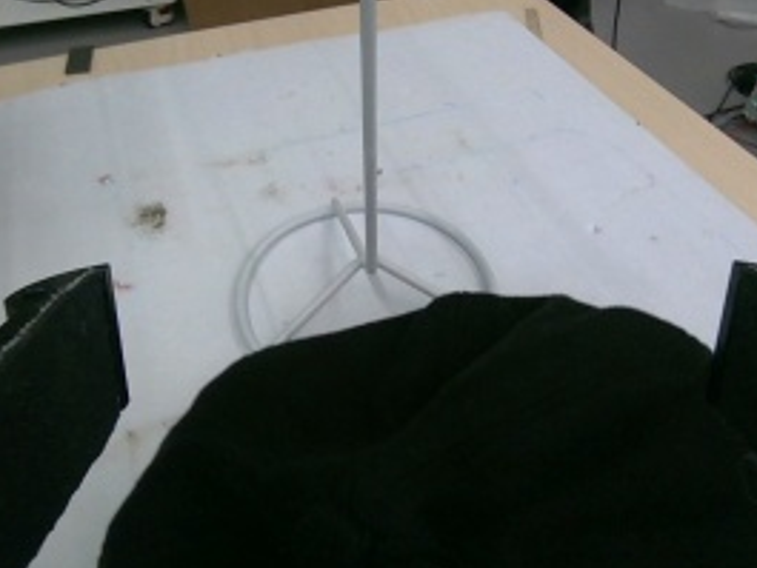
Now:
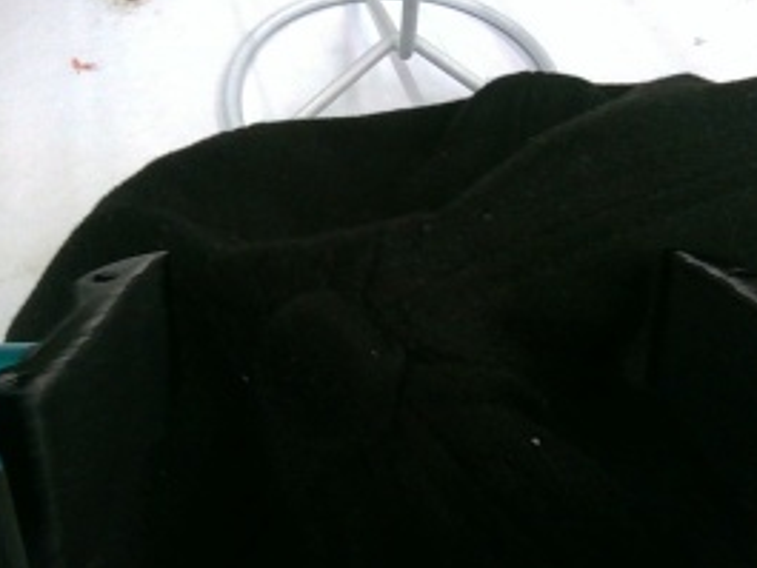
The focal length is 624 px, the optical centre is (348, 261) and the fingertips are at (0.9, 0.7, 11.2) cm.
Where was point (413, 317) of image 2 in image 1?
[376, 513]
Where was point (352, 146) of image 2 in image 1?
[337, 361]
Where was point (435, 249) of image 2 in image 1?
[386, 472]
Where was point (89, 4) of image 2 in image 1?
[124, 233]
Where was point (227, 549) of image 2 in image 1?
out of view
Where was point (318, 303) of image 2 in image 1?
[323, 511]
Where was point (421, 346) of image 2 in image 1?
[380, 530]
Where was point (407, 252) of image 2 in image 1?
[371, 474]
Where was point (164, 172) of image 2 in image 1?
[212, 403]
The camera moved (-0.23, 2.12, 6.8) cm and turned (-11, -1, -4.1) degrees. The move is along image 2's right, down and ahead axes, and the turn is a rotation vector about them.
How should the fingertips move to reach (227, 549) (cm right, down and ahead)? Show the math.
Same point in image 1: out of view, so can't triangulate
Depth by eye ≈ 10.6 cm
Right of the camera = (x − centre x) × depth ÷ focal length = (227 − 348) × 10.6 ÷ 624 = -2.1 cm
Down from the camera = (y − centre y) × depth ÷ focal length = (549 − 261) × 10.6 ÷ 624 = 4.9 cm
Offset = (right, down, depth) − fingertips = (-2.1, 4.9, 10.6) − (0.9, 0.7, 11.2) = (-3.0, 4.2, -0.6) cm
Between the fingers? no
